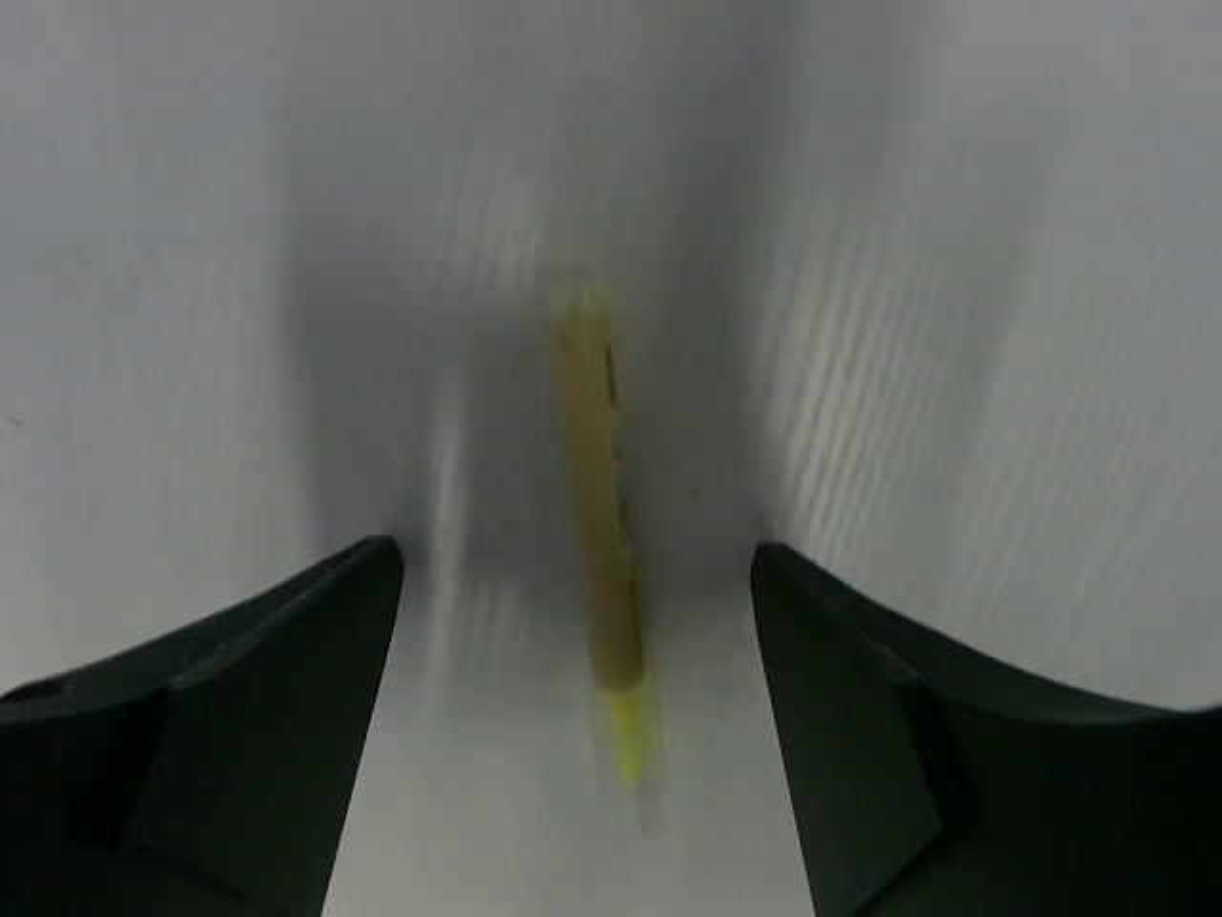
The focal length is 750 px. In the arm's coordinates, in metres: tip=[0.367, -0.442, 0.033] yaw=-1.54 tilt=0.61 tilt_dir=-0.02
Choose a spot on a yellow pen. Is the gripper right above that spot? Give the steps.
Yellow pen: pixel (596, 514)
Going straight down, the gripper lands at: (576, 555)
Offset right in the image ≈ 0.003 m
Offset up in the image ≈ 0.009 m
Image right, in the arm's axes = (cos(yaw), sin(yaw)) = (cos(-1.54), sin(-1.54)) = (0.031, -1.000)
Image up, in the arm's axes = (-sin(yaw), cos(yaw)) = (1.000, 0.031)
Move = offset right × image right + offset up × image up = 0.003 × (0.031, -1.000) + 0.009 × (1.000, 0.031) = (0.009, -0.003) m
Target = tip + move = (0.367, -0.442) + (0.009, -0.003) = (0.376, -0.445) m
Length of the move = √(0.009² + (-0.003)²) = 0.009 m
Lined up (within 0.02 m)? 0.009 < 0.02, so yes
